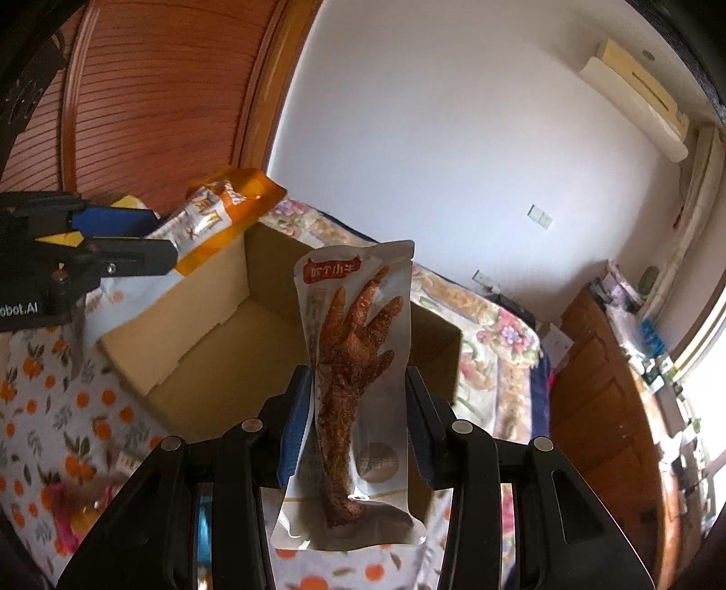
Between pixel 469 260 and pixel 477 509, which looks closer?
pixel 477 509

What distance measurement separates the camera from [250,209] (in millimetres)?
139

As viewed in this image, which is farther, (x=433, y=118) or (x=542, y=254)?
(x=542, y=254)

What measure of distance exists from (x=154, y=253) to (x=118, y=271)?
21 millimetres

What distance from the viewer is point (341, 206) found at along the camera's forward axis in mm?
1959

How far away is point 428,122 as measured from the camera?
1.43 meters

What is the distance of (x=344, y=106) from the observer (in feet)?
5.09

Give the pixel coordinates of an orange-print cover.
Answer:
[41, 400]

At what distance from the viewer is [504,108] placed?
1.19 meters

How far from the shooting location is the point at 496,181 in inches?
57.58

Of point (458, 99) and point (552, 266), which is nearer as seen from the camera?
point (458, 99)

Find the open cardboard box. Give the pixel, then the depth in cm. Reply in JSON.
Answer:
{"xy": [254, 336], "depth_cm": 35.2}

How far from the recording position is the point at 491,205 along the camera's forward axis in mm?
1557

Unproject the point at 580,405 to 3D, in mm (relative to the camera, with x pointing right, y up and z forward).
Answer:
(1218, -568, 1070)

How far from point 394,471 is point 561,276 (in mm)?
2046

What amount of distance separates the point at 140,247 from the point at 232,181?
6.7 cm

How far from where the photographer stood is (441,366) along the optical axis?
0.29 metres

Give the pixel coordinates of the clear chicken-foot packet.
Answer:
[359,363]

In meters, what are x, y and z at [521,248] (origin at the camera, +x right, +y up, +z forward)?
(1.102, 0.347, 1.605)

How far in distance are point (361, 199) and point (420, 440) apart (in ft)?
6.40
